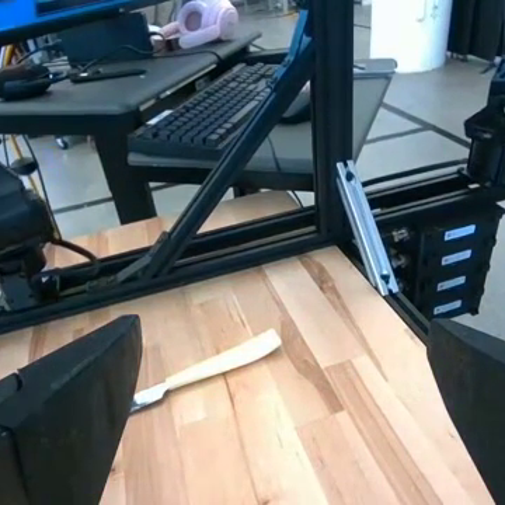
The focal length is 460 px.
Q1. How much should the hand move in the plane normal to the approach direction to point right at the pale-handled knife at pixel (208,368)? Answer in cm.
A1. Roughly 4.4cm left and 17.7cm down.

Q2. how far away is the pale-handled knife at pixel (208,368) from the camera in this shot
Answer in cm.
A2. Around 40.6cm.

